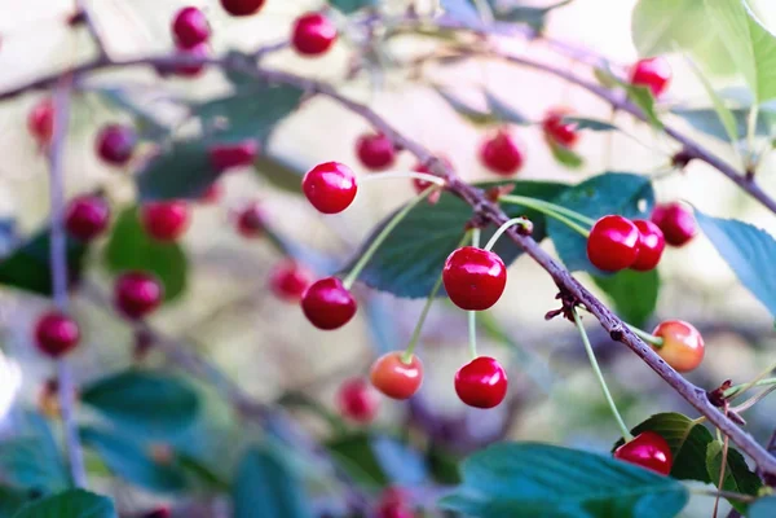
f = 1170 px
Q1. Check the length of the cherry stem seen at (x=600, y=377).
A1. Looks like 0.033 m.

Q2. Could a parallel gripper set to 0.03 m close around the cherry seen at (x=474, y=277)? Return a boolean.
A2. true

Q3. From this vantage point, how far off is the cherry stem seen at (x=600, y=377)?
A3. Roughly 0.273 m.

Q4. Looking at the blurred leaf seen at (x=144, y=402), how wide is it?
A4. I'd put it at 0.025 m.

